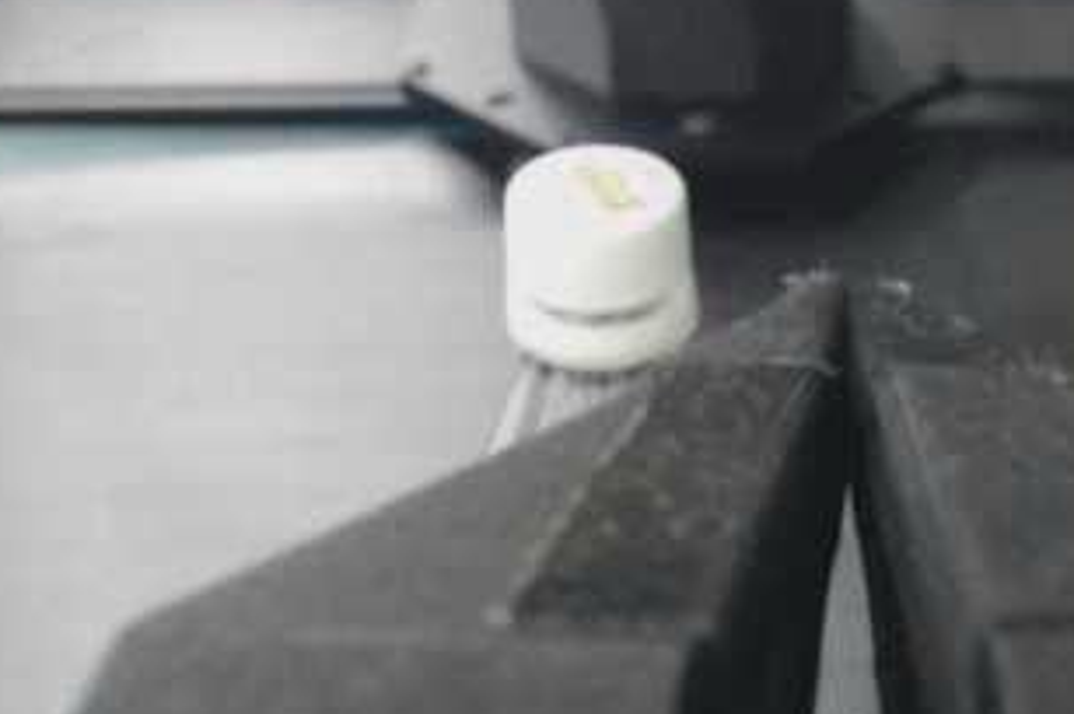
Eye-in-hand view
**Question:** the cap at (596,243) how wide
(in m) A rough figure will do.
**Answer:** About 0.03 m across.

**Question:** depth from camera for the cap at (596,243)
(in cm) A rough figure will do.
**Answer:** Close to 37 cm.

